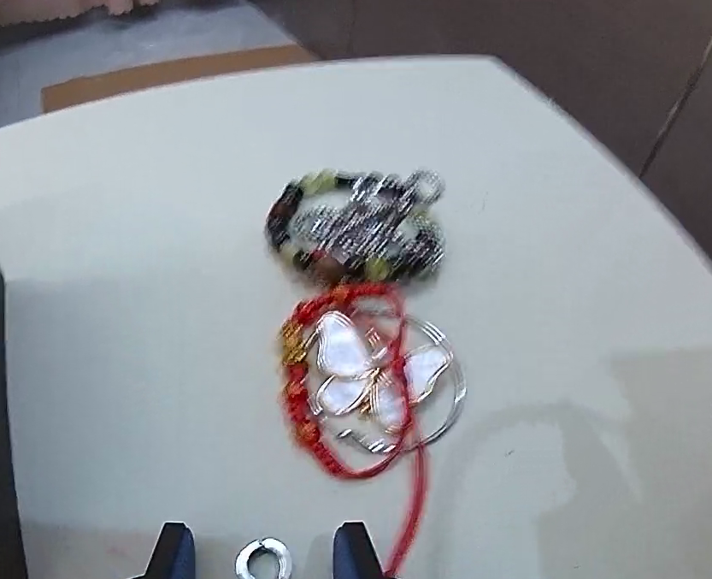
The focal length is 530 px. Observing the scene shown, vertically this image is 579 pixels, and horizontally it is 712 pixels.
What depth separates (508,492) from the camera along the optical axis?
139 millimetres

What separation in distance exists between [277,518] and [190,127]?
0.180m

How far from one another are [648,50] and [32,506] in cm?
72.3

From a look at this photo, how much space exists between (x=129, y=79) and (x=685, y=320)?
4.095 ft

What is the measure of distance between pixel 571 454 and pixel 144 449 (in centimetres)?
12.8

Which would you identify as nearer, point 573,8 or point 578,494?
point 578,494

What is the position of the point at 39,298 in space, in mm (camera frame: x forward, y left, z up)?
(152, 103, 1)

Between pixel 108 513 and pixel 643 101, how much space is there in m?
0.700

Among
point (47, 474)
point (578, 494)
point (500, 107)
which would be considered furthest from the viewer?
point (500, 107)

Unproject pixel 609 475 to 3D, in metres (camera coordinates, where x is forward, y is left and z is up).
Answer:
(0.149, -0.084, -0.054)

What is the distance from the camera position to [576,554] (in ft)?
0.425

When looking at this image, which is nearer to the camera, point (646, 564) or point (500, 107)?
point (646, 564)

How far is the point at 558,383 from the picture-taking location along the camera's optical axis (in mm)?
169

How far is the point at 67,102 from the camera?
1.029 meters

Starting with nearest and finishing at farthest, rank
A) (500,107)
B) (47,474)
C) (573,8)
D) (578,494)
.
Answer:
(47,474) < (578,494) < (500,107) < (573,8)

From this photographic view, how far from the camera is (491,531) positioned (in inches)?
5.13

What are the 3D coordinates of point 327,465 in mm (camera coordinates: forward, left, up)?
(135, 7, -47)

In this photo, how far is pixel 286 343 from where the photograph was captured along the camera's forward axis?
15.6cm

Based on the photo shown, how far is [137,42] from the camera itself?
50.09 inches

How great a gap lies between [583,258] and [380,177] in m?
0.093

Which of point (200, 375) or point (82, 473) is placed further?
point (200, 375)

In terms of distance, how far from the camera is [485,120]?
278mm

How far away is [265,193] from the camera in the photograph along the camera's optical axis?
203mm
